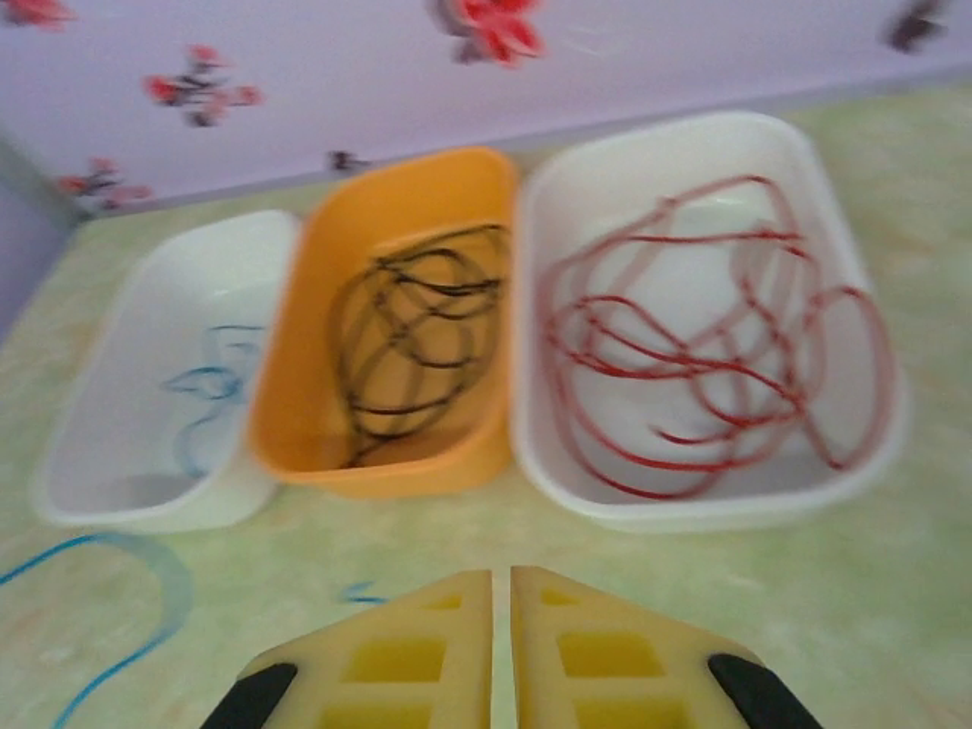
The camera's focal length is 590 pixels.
[request] What is the depth value of the orange bin at (345, 299)?
a) 45 centimetres
b) 24 centimetres
[reply] a
[request] By how much, and which way, is the white plastic tub at (146, 456) off to the side of the gripper?
a) 26 centimetres to the right
b) 26 centimetres to the left
[reply] b
[request] how far in front of the tool tip is the white plastic tub at (146, 456), along the approach
a) 31 centimetres
b) 15 centimetres
c) 63 centimetres
[reply] a
[request] What is the lateral distance, with direction, from the gripper tips to the orange bin at (345, 299)?
a) 11 centimetres to the left
b) 11 centimetres to the right
[reply] a
